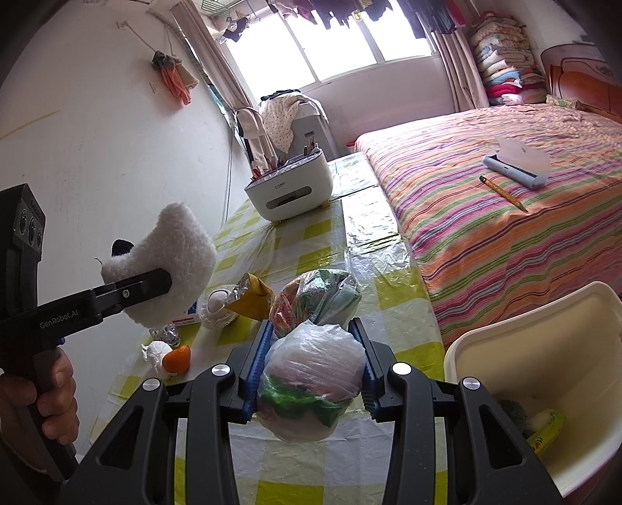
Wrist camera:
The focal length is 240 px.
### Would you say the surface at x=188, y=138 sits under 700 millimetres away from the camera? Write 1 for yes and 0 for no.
0

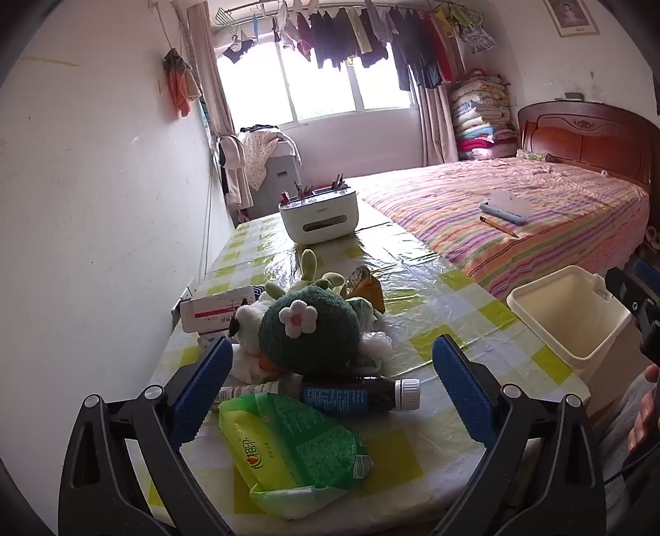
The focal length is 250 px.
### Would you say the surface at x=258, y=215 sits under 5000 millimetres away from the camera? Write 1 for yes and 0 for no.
1

